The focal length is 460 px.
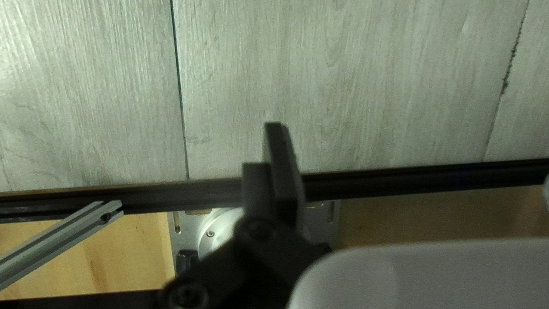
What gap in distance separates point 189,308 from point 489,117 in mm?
452

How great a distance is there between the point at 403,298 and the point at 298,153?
0.397 metres

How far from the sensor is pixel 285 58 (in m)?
0.415

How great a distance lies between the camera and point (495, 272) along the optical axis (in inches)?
3.24

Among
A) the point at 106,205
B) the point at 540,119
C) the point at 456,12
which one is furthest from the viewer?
the point at 540,119

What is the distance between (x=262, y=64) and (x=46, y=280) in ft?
1.198

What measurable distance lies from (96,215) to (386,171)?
29.7cm

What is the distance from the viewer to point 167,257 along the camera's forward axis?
20.96 inches

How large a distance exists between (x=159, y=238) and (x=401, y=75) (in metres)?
0.307

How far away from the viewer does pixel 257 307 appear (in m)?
0.110

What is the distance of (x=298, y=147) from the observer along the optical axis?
0.470 metres

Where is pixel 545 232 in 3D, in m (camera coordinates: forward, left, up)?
(0.585, -0.318, -0.092)

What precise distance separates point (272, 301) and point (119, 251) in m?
0.450

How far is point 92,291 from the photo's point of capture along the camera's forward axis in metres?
0.546

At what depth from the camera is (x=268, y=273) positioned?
0.100 metres

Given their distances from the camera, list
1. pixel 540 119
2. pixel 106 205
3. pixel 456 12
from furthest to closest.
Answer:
pixel 540 119 → pixel 106 205 → pixel 456 12

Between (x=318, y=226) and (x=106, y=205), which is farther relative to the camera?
(x=318, y=226)

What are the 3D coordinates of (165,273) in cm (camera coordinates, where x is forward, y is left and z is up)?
(54.7, 13.0, -14.1)

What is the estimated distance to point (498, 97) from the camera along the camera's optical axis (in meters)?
0.468

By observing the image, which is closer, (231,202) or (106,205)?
(106,205)

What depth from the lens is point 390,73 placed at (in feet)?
1.439

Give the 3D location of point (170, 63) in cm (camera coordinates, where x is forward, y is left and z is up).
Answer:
(40.3, 9.3, 8.1)

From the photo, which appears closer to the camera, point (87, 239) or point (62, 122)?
point (62, 122)
